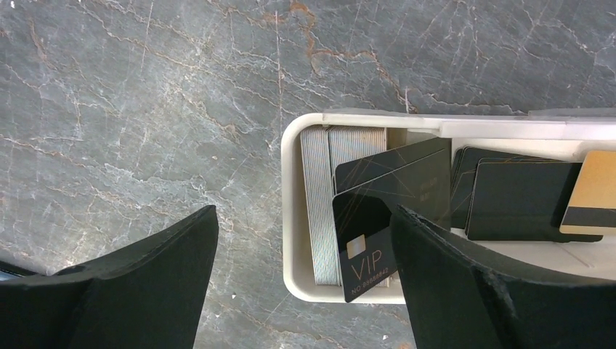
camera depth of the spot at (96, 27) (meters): 0.188
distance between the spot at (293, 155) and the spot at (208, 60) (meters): 0.093
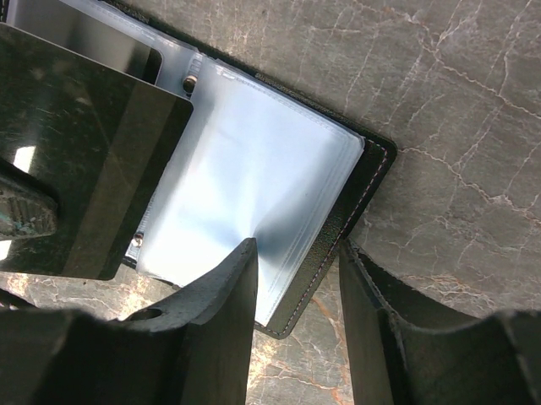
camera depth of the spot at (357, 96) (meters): 0.131
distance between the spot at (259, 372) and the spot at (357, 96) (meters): 0.138
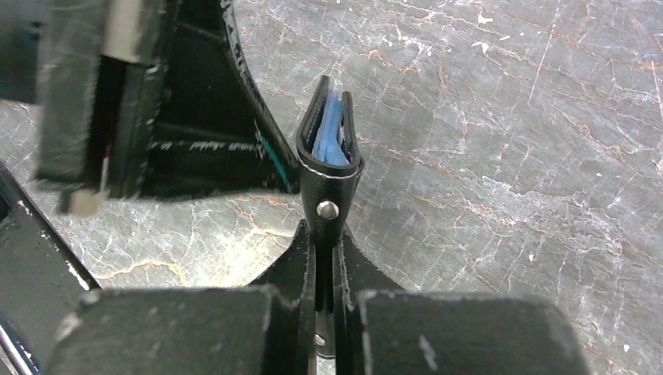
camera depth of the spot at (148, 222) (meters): 0.254
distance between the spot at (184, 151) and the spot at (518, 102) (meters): 0.232
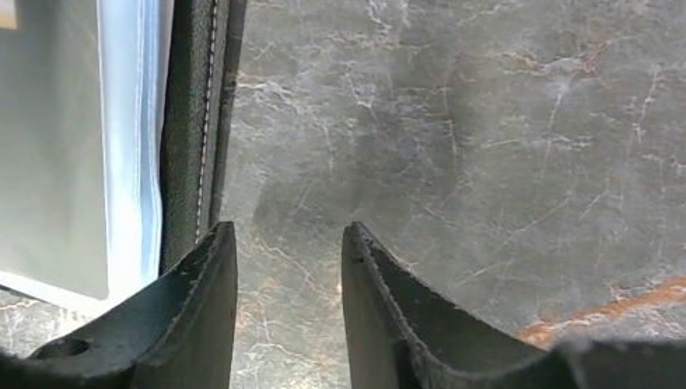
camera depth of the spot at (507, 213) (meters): 0.159
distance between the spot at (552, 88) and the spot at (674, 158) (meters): 0.035
